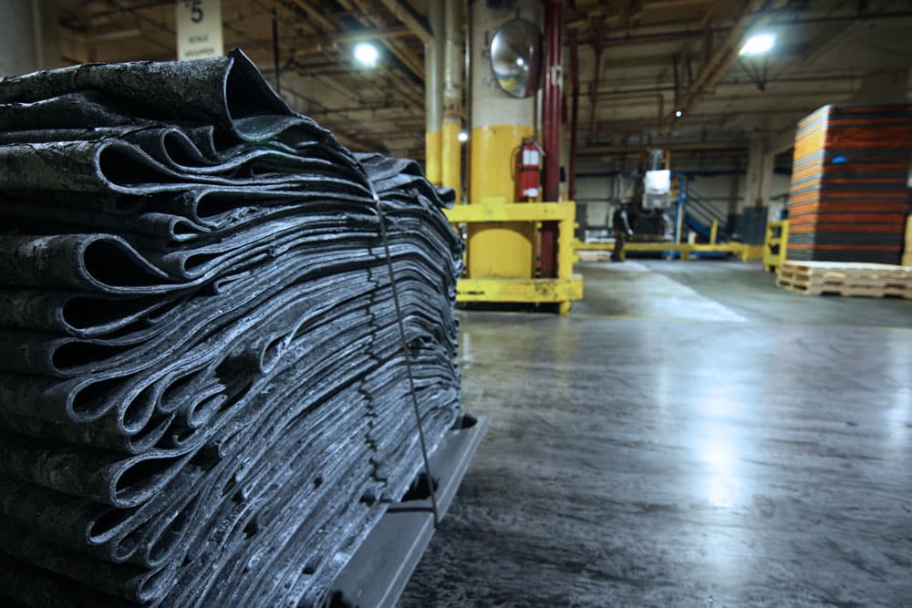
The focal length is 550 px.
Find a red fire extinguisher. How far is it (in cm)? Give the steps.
Location: (528, 170)
Endpoints: (526, 200), (531, 138)
Size in pixels = √((531 - 526)² + (200 - 138)²) = 62 px
Physical size ≈ 49.8 cm
Depth = focal length · physical size / size in pixels = 550 · 49.8 / 62 = 441.8 cm
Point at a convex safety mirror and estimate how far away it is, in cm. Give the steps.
Location: (517, 57)
Endpoints: (516, 19), (517, 97)
Size in pixels = √((517 - 516)² + (97 - 19)²) = 78 px
Physical size ≈ 61.5 cm
Depth = focal length · physical size / size in pixels = 550 · 61.5 / 78 = 433.7 cm
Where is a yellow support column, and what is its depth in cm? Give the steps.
Location: (498, 190)
Endpoints: (494, 125), (502, 276)
Size in pixels = √((502 - 494)² + (276 - 125)²) = 151 px
Physical size ≈ 128.2 cm
Depth = focal length · physical size / size in pixels = 550 · 128.2 / 151 = 467.0 cm
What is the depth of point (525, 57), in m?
4.38
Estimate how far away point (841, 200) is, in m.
6.07
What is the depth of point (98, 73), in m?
1.26
